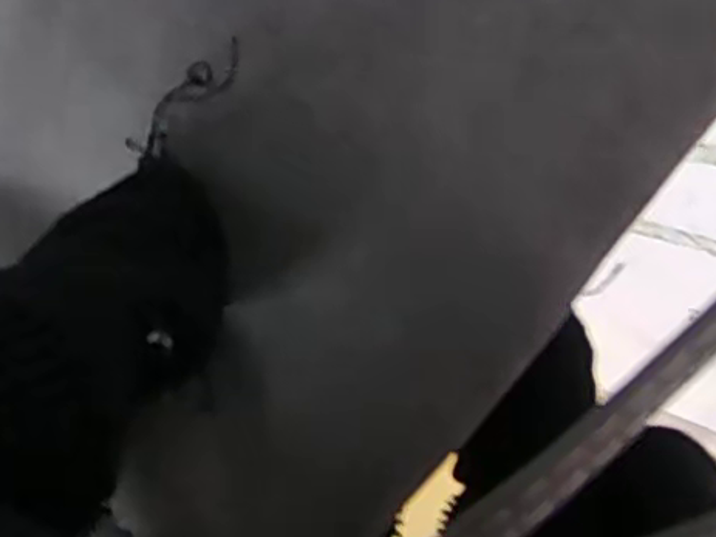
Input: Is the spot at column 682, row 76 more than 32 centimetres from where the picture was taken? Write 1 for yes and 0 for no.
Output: 0
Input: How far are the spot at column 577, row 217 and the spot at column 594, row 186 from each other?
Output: 0.5 centimetres
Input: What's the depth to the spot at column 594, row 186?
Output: 12.7 centimetres
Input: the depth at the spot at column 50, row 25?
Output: 12.5 centimetres
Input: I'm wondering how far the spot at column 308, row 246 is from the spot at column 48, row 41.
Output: 5.1 centimetres
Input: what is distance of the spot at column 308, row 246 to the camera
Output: 12.1 centimetres
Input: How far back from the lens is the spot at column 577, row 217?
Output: 12.7 centimetres
